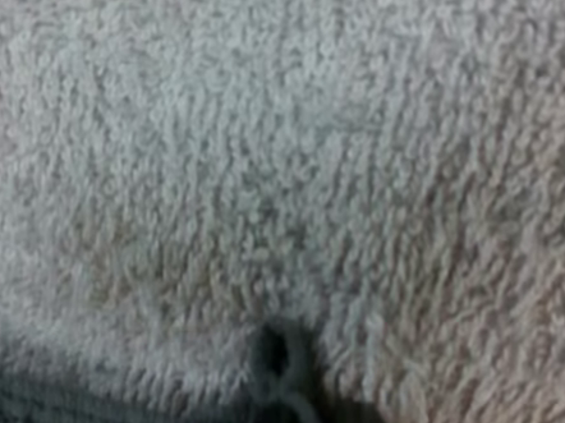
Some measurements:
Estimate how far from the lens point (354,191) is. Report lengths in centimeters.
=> 11.5 cm
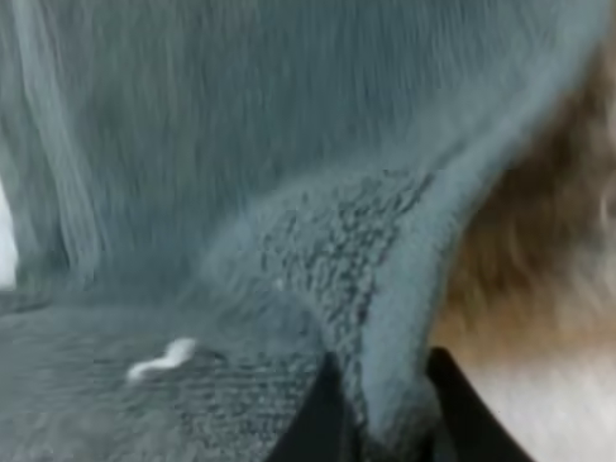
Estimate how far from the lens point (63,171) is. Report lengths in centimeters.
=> 32.0 cm
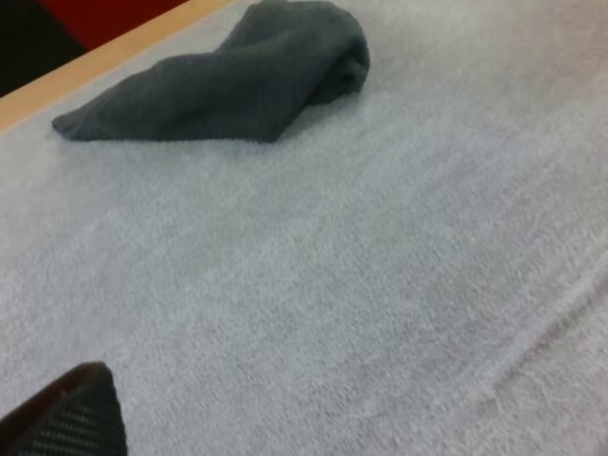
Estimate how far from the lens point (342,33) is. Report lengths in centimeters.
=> 57.2 cm
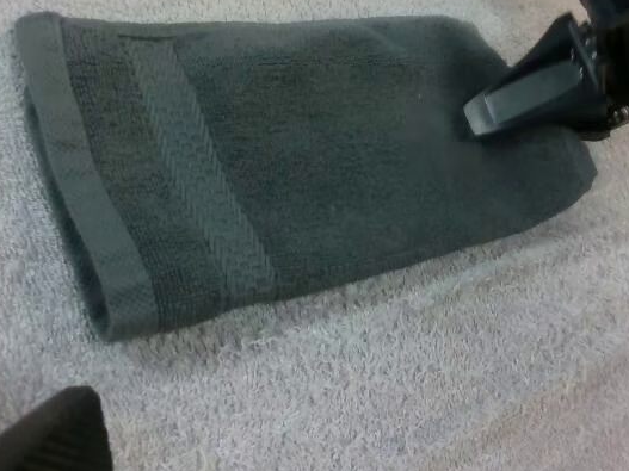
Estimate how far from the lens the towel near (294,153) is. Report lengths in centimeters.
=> 36.4 cm
